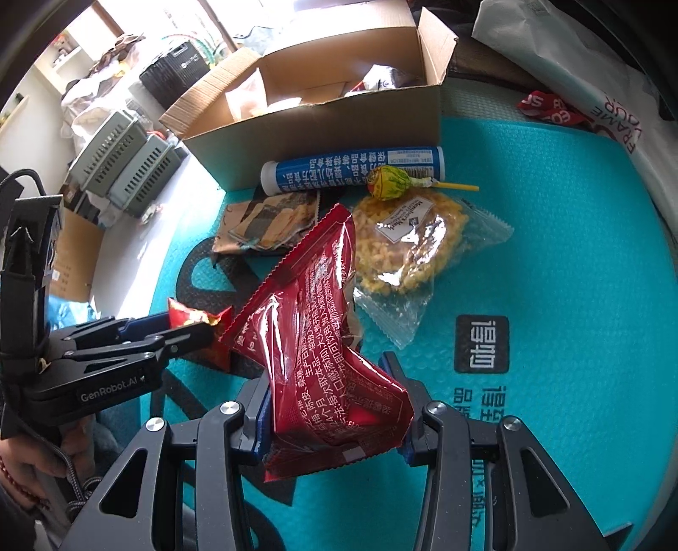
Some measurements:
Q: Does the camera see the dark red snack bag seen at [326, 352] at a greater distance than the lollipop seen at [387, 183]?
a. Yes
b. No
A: b.
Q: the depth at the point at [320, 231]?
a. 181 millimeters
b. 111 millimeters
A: b.
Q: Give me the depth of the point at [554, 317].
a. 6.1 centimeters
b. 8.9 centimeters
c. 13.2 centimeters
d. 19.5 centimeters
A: c.
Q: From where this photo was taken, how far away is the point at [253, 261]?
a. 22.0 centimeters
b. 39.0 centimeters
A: a.
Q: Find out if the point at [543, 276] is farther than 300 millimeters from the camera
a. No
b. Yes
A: a.
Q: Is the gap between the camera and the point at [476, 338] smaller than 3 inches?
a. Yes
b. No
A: b.
